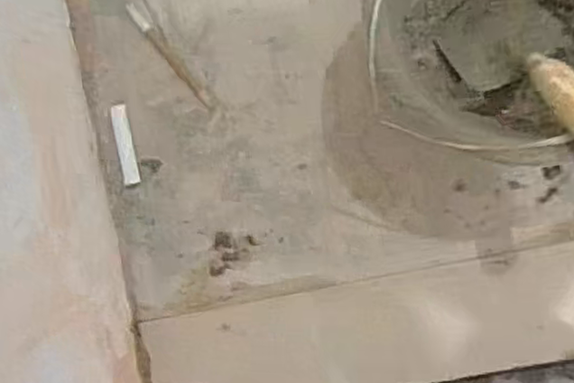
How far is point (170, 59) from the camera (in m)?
0.722
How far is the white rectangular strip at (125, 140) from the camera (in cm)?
73.4
